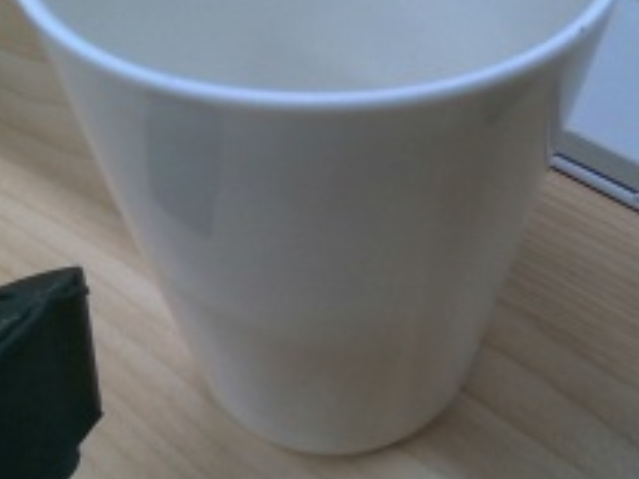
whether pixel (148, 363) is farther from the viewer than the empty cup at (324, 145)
yes
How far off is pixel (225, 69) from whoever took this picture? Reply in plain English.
From the viewpoint of this photo, pixel (225, 69) is 5.0 in away.
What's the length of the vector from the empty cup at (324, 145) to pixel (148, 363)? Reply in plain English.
The straight-line distance between the empty cup at (324, 145) and pixel (148, 363) is 4.2 in.
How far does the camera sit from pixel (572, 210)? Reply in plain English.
The range from the camera to pixel (572, 210) is 7.1 in.
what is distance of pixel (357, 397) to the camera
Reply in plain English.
Pixel (357, 397) sits 4.7 in from the camera.
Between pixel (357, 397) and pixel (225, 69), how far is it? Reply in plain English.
The distance separating pixel (225, 69) and pixel (357, 397) is roughly 2.6 in.
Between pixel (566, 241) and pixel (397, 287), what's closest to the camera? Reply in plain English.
In the comparison between pixel (566, 241) and pixel (397, 287), the closer to the camera is pixel (397, 287).
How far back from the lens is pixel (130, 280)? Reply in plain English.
From the viewpoint of this photo, pixel (130, 280) is 6.8 in away.
